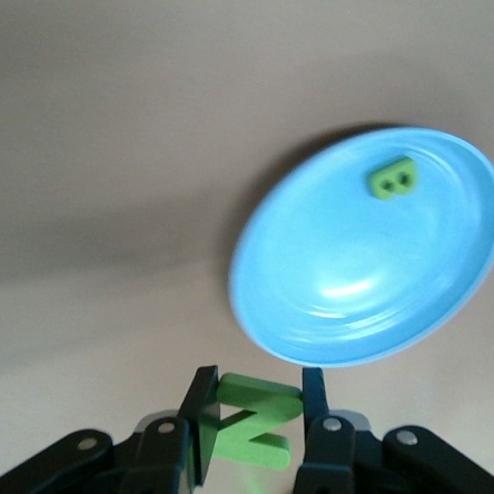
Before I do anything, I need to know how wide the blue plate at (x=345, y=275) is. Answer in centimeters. 19.3 centimeters
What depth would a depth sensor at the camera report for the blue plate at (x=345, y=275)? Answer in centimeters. 31.8 centimeters
